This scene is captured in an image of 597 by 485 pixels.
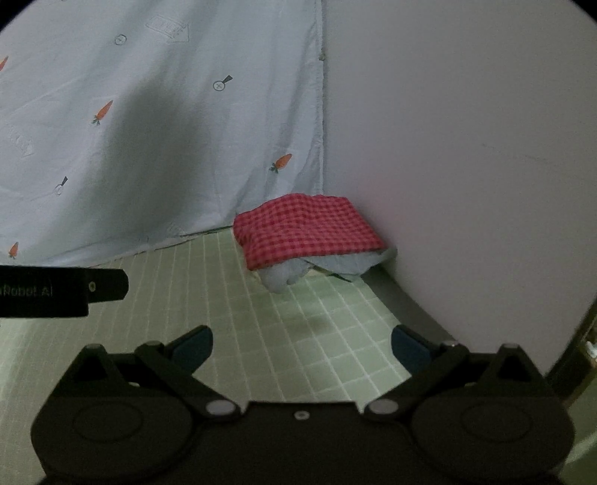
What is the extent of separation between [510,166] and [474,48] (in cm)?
15.1

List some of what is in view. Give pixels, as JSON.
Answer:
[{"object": "pale blue garment", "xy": [284, 278]}]

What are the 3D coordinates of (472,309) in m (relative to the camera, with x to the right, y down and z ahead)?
(0.238, 0.082, 0.313)

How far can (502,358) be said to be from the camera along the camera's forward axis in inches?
2.50

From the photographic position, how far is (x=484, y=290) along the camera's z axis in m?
0.292

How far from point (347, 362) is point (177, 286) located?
1.058 ft

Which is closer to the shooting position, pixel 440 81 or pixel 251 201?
pixel 440 81

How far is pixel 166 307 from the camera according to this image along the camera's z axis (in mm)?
416

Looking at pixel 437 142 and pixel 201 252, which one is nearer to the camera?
pixel 437 142

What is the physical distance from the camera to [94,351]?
68 mm

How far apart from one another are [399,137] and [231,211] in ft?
1.425

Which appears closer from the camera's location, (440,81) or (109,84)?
(440,81)

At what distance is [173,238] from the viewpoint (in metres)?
0.637

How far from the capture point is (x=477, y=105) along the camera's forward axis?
24.4 centimetres

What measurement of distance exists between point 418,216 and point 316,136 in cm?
35.5

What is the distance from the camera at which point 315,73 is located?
560mm

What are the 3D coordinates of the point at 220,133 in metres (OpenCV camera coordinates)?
(-0.171, -0.263, 0.585)

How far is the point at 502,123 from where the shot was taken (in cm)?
22.0
